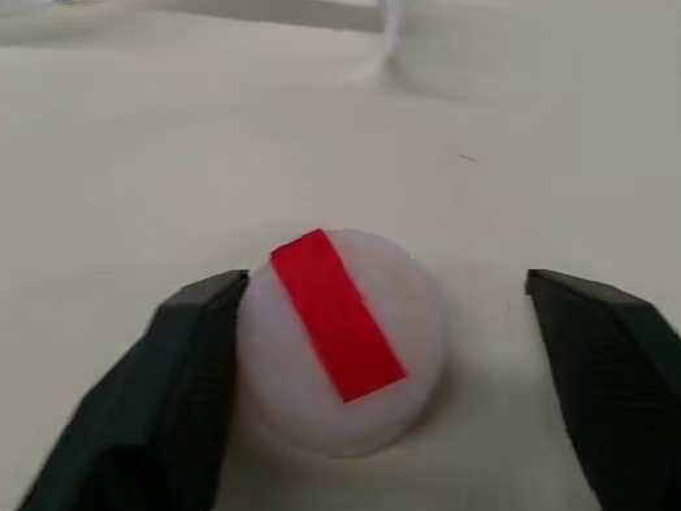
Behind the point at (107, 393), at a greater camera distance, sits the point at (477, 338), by 3.7 centimetres.
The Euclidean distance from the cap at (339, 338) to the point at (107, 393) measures 3.6 centimetres.
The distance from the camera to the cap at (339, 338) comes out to 8.5 centimetres.
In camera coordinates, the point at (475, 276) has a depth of 10.8 centimetres.
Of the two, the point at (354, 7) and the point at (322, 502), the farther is the point at (354, 7).
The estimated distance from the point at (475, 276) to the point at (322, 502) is 5.3 centimetres.
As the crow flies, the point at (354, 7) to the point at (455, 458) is 14.1 centimetres.
